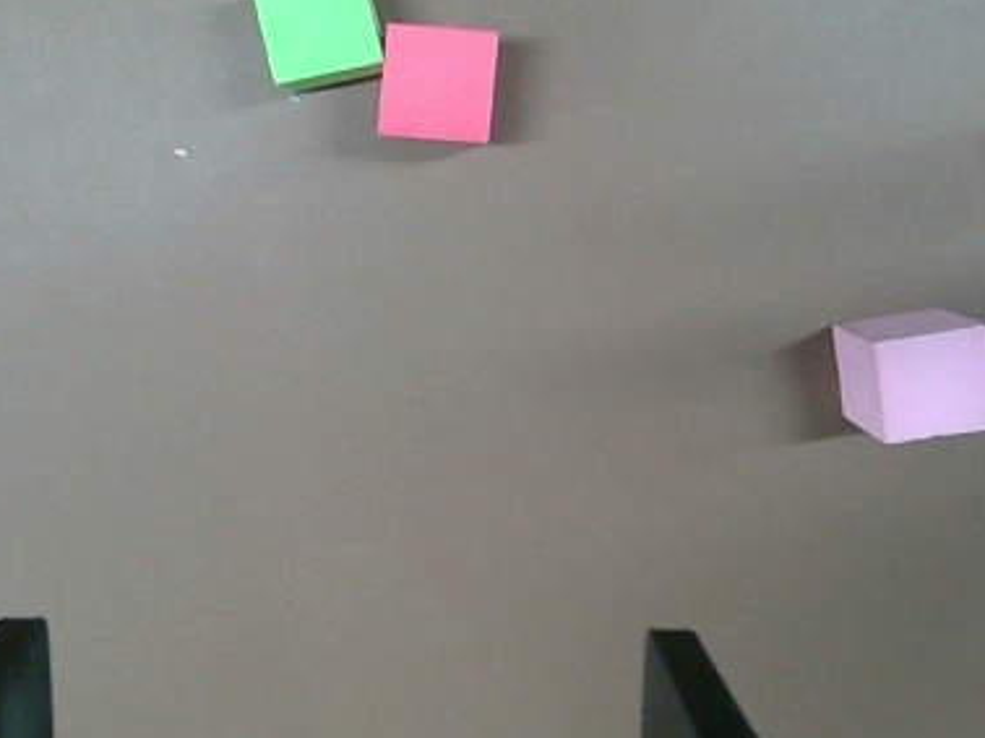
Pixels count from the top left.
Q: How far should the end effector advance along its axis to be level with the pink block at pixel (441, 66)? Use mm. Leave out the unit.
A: 397
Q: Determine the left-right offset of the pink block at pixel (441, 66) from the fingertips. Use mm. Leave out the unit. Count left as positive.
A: -26
